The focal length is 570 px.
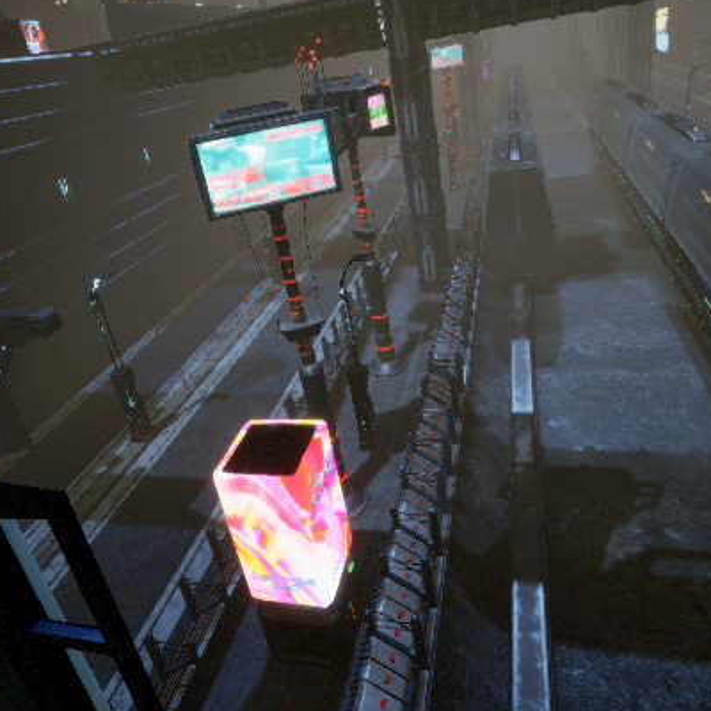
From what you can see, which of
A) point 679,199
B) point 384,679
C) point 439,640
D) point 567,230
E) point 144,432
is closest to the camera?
point 384,679

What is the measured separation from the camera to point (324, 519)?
14.4 meters

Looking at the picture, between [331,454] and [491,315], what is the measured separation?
39.4 feet

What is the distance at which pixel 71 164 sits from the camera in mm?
21364

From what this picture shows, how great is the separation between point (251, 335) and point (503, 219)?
11.7m

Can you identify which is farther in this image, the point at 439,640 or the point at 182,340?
the point at 182,340

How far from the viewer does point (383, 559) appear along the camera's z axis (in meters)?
11.6

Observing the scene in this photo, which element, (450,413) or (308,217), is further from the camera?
(308,217)

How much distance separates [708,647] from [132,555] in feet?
40.6

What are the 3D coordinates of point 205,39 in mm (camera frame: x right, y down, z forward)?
(-5821, -12210, 20370)

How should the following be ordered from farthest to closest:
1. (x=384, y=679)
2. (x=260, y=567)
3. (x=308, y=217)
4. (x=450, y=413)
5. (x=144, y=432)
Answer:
(x=308, y=217)
(x=144, y=432)
(x=450, y=413)
(x=260, y=567)
(x=384, y=679)

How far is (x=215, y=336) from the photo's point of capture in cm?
2432

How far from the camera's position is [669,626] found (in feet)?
39.7

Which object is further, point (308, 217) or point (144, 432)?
point (308, 217)

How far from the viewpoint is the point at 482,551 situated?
1394 cm

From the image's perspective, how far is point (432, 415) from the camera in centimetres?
1562

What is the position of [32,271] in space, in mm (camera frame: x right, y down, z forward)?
(-11412, -3076, 19777)

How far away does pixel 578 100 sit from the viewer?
6802 cm

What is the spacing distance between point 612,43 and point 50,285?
6307cm

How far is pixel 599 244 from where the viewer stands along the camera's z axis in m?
28.8

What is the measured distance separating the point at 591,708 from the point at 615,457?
22.1 ft

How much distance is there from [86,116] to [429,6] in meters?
14.1

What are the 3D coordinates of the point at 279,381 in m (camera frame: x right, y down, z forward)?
(-2.68, 0.77, 20.34)
